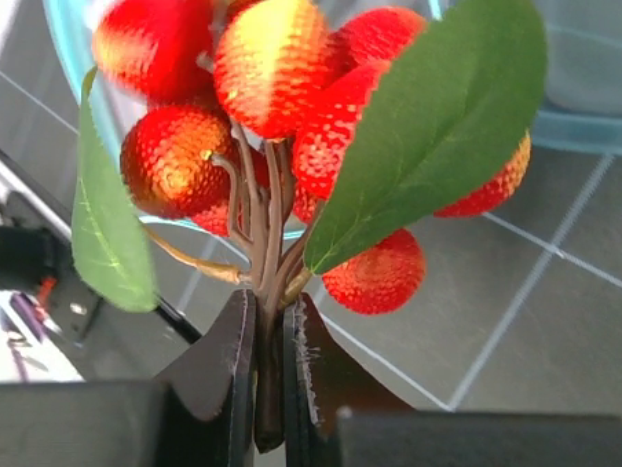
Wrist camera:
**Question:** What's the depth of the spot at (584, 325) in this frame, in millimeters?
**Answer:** The camera is 285 millimeters from the spot at (584, 325).

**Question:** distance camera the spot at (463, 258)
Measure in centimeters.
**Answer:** Around 32.1 centimeters.

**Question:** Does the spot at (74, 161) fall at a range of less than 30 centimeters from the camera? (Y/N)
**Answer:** N.

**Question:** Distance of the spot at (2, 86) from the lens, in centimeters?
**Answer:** It's roughly 61.8 centimeters from the lens.

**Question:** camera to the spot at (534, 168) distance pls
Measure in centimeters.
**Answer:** I'd say 30.4 centimeters.

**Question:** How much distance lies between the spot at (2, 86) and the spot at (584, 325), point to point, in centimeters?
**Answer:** Around 64.8 centimeters.

